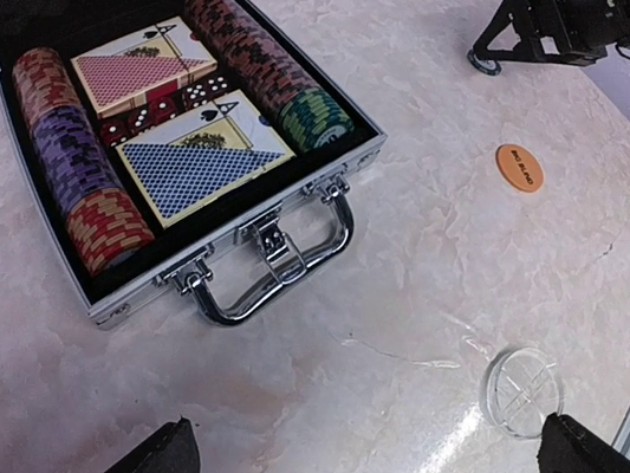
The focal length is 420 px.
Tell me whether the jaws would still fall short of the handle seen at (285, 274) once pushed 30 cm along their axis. no
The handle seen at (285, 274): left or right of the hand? left
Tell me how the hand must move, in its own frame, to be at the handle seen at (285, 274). left by 4.2 cm; down by 2.8 cm; forward by 13.1 cm
